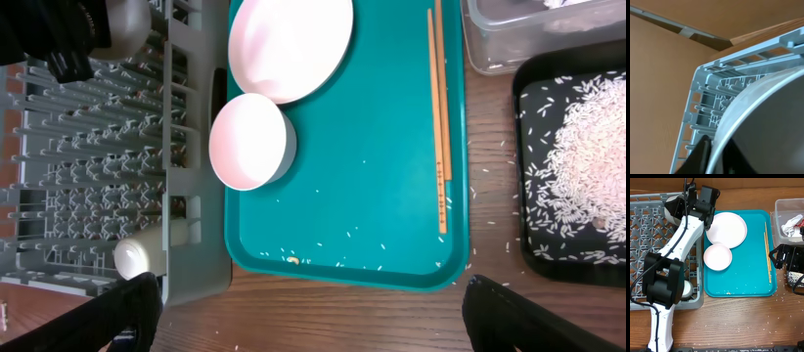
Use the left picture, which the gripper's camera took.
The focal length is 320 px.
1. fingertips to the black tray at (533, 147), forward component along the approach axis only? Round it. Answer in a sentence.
Ignoring sideways offset, the black tray at (533, 147) is ahead of the fingertips along the tool axis by 21 centimeters.
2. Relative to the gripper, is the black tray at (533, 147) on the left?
No.
